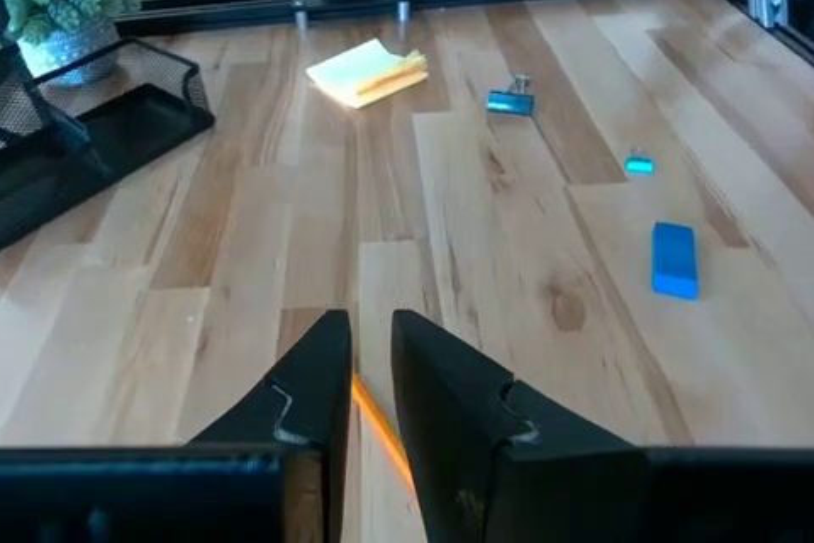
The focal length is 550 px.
Scanning this image left to right, as in English, would you reach the blue eraser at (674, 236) before or after the centre?
(A) after (B) before
=> A
Would someone who claims the blue eraser lies left of the image centre be mistaken?
(A) yes (B) no
=> A
